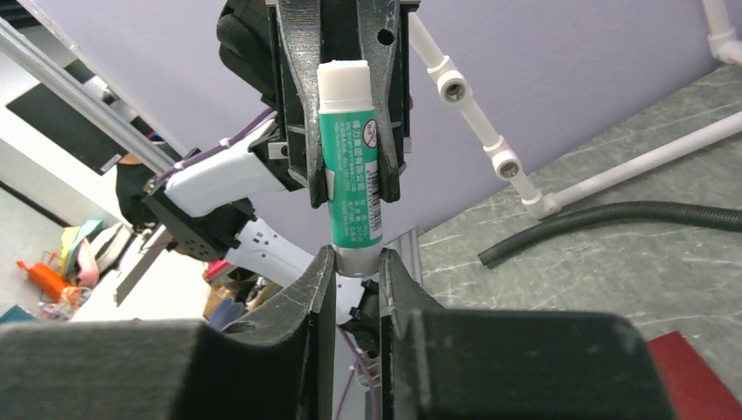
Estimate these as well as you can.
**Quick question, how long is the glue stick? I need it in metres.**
Maybe 0.074 metres.

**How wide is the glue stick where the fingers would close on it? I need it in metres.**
Something like 0.017 metres.

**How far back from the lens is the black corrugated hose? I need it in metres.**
That's 0.471 metres.

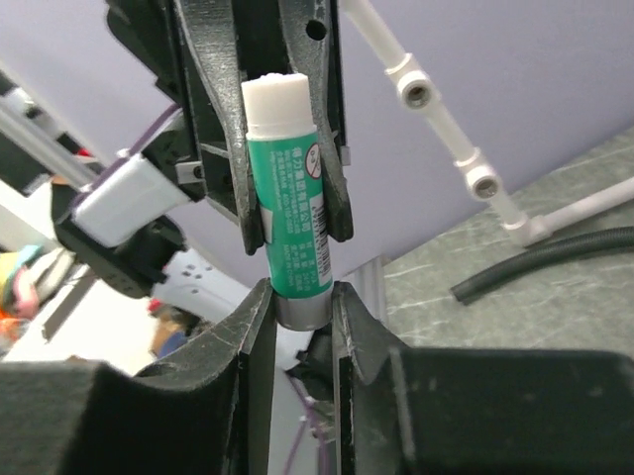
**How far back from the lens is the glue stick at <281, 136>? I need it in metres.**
That's 0.109 metres.

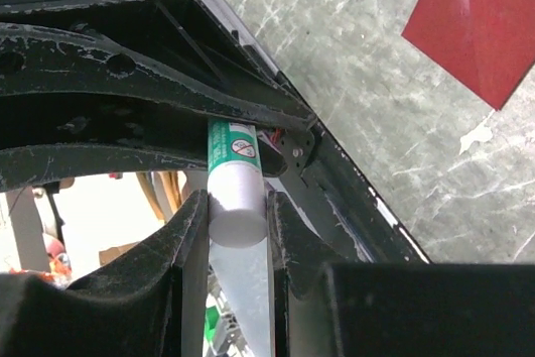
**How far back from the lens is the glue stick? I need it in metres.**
That's 0.140 metres.

